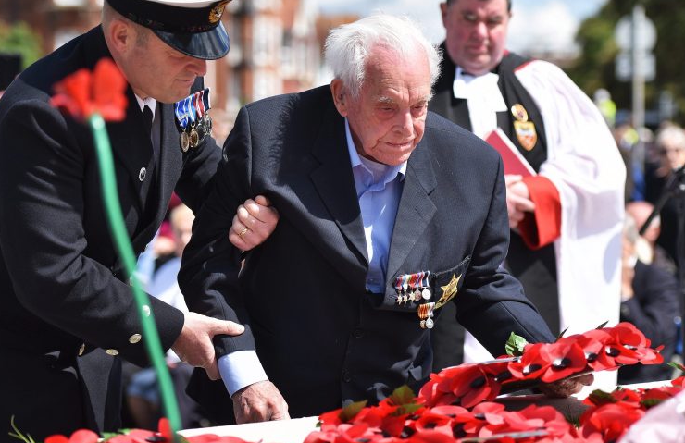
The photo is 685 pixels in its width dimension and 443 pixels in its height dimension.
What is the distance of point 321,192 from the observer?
3071 mm

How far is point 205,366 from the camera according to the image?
297 centimetres

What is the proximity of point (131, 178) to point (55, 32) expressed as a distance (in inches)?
1808

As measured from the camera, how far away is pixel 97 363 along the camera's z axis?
10.2 ft

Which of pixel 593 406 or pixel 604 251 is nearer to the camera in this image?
pixel 593 406

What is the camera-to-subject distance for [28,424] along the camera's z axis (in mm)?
2946

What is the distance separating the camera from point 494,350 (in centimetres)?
320

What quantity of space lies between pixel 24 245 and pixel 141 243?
0.50 metres

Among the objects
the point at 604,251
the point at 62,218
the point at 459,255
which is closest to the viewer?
the point at 62,218

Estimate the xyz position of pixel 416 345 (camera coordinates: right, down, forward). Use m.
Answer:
(0.21, 0.35, 3.19)

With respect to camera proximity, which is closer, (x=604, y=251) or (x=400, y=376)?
(x=400, y=376)

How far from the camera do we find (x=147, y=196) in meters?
3.01

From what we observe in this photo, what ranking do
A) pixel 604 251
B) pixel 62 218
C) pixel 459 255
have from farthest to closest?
pixel 604 251
pixel 459 255
pixel 62 218

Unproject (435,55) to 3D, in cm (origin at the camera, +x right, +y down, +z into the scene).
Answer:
(25, -45, 304)

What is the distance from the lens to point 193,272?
316 centimetres

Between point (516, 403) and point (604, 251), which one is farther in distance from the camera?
point (604, 251)

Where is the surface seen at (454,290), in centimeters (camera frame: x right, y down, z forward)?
(31, 19, 314)

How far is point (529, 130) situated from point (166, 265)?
3138mm

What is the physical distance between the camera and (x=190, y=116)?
124 inches

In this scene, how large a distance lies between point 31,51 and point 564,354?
43.2 m

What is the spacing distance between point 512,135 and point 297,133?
1.51 m

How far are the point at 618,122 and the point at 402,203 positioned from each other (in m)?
12.1

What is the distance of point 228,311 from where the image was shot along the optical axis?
306cm
